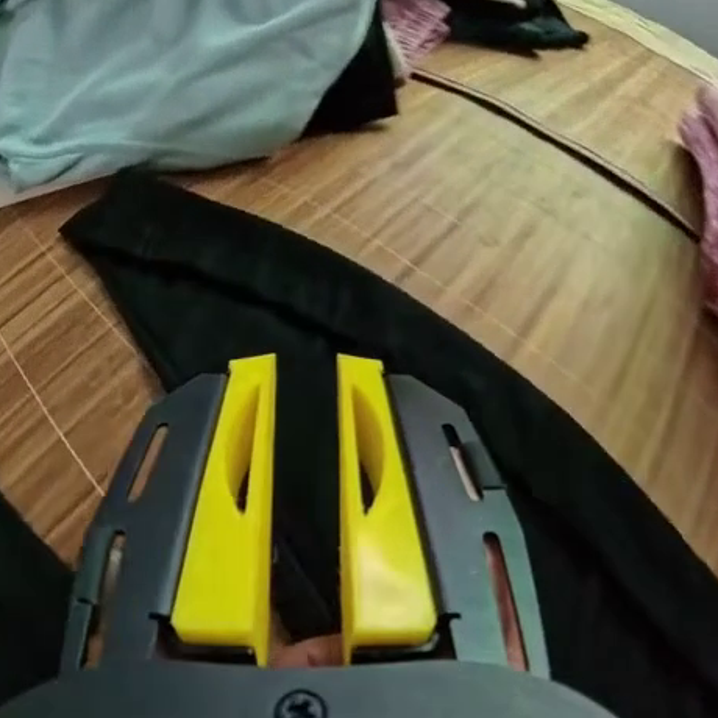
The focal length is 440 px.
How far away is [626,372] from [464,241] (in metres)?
0.179

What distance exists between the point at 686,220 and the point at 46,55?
2.507 ft

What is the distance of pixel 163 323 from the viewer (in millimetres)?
313

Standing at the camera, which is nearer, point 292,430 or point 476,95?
point 292,430

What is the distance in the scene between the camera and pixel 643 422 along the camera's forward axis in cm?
30.8

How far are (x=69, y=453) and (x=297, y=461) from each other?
0.165 metres

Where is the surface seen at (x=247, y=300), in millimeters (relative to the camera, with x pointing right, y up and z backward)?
(-85, 46, -327)

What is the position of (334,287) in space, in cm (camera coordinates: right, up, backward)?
(-1.8, 5.5, -33.5)

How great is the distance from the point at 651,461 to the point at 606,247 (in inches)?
8.49

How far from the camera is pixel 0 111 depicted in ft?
1.122

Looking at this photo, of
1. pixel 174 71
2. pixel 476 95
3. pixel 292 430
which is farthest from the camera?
pixel 476 95

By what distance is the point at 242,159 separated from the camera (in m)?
0.420

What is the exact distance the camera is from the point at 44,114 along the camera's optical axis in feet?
1.174

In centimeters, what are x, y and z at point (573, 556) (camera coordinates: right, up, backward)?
(14.1, -12.3, -24.7)

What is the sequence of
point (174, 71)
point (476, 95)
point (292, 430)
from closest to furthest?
point (292, 430) < point (174, 71) < point (476, 95)

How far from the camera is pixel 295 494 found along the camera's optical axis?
25.5 cm

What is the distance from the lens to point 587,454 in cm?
27.6

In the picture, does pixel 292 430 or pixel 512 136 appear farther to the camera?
pixel 512 136

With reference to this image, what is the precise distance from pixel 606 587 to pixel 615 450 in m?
0.102

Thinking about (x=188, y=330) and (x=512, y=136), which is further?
(x=512, y=136)

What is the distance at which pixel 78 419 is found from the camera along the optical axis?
27.2cm

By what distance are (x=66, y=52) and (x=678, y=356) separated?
704mm

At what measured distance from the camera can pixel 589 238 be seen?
1.312 ft
